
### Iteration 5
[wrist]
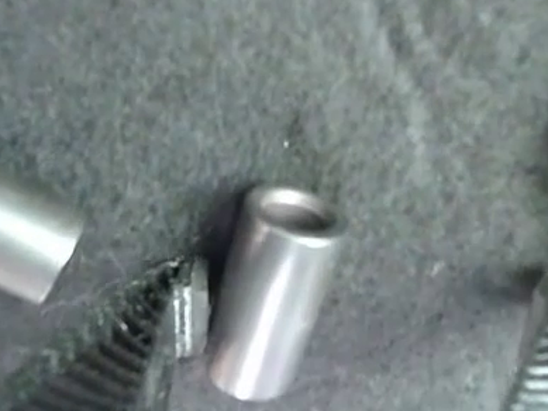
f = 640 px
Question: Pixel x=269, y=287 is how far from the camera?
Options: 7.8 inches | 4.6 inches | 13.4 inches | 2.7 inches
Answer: 4.6 inches

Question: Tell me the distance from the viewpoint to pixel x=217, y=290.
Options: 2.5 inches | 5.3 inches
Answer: 5.3 inches

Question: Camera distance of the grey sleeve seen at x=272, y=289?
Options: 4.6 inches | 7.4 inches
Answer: 4.6 inches


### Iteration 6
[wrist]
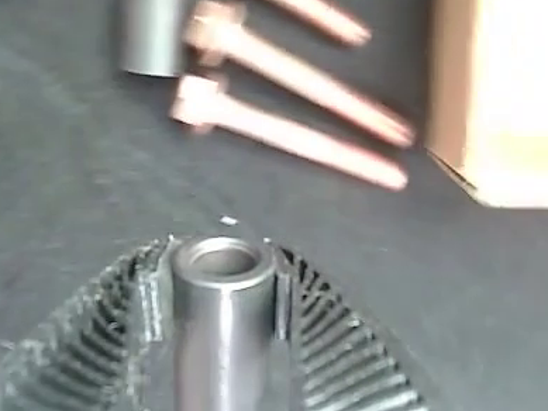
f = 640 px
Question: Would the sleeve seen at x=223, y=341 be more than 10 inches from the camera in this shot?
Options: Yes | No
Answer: No

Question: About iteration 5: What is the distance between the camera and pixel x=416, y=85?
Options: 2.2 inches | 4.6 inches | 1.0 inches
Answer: 4.6 inches

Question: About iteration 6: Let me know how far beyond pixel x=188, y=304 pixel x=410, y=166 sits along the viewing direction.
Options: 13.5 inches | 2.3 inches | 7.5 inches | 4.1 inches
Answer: 4.1 inches

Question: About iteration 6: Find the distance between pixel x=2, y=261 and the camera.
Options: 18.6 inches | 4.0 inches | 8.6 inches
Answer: 8.6 inches

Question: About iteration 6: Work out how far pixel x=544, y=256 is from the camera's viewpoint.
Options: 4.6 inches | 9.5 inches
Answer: 9.5 inches

